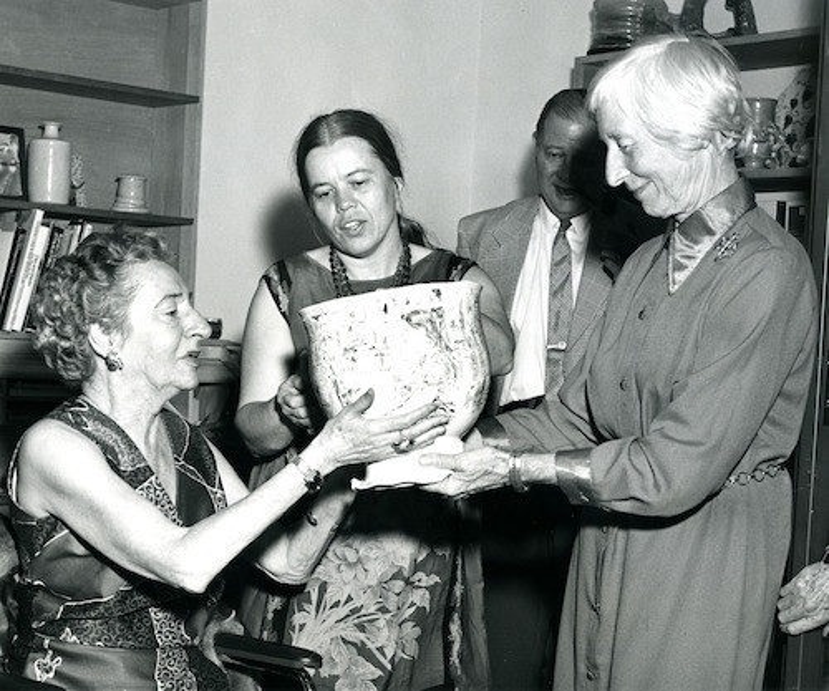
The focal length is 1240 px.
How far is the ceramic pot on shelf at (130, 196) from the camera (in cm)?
382.8
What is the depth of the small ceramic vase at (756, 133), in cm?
359.6
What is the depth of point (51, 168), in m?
3.62
